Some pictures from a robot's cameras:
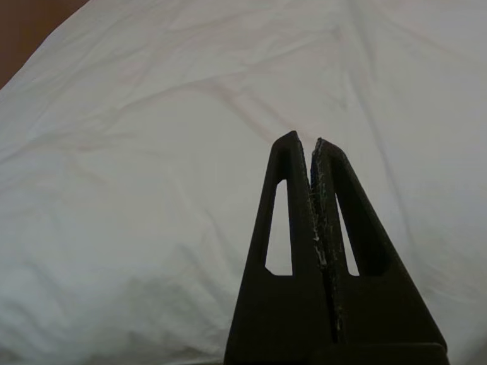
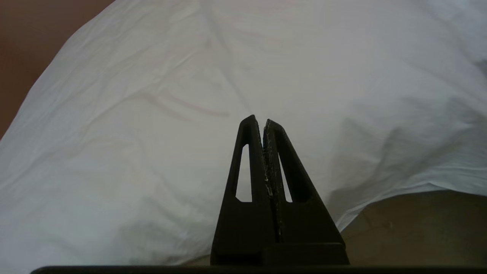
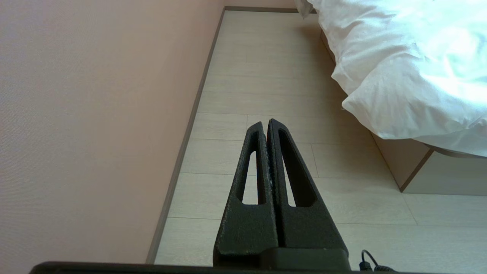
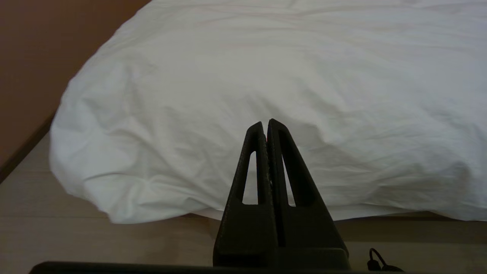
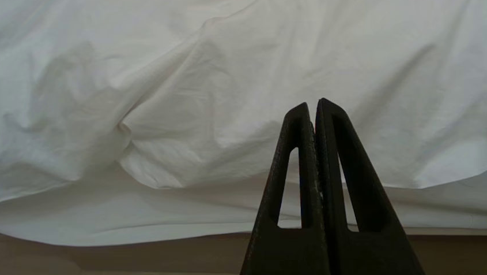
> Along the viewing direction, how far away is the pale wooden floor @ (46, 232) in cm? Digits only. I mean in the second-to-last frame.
82.2
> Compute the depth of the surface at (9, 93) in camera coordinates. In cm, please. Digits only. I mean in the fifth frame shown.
39.9
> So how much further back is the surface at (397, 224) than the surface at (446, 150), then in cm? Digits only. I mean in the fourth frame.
48.1
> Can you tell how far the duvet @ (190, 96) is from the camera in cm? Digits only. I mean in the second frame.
58.9
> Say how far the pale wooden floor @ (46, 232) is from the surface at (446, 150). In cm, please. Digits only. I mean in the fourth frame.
109.5
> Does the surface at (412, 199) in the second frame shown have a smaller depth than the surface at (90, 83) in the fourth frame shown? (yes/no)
No
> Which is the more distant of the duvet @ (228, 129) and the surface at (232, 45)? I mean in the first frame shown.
surface at (232, 45)
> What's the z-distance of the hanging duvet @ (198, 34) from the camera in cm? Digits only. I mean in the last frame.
35.0
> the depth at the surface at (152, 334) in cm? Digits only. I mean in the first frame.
58.6
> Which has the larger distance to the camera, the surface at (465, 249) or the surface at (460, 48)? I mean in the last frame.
surface at (465, 249)
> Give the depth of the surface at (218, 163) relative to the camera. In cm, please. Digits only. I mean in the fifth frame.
36.9
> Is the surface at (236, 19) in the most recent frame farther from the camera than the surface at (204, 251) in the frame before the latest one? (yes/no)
No
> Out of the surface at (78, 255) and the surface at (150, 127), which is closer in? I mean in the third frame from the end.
surface at (78, 255)
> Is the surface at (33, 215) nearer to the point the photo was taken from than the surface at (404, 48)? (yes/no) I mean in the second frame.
No
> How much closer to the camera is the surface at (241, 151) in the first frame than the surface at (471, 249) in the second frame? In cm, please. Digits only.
15.0
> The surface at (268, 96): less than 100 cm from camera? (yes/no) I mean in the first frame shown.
Yes
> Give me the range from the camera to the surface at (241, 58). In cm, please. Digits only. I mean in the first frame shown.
78.6
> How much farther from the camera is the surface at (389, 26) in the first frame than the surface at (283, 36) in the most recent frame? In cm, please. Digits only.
19.4
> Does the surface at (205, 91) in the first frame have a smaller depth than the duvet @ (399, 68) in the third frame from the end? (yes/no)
No
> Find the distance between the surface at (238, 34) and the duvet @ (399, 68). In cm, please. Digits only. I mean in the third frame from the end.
164.7
